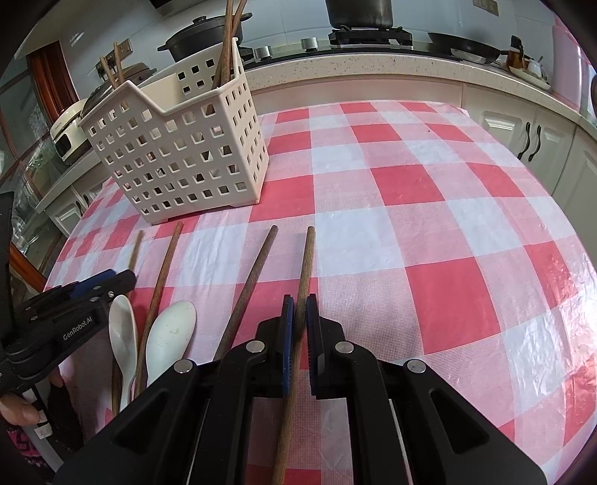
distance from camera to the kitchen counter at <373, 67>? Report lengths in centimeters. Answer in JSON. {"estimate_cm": 29.4}
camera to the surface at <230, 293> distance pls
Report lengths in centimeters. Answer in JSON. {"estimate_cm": 14.9}
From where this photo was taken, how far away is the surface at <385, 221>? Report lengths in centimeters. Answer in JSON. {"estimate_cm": 16.3}
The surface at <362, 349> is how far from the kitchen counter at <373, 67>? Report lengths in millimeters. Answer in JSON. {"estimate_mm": 424}
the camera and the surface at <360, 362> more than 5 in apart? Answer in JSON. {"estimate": false}
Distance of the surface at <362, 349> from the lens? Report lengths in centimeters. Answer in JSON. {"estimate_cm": 7.5}
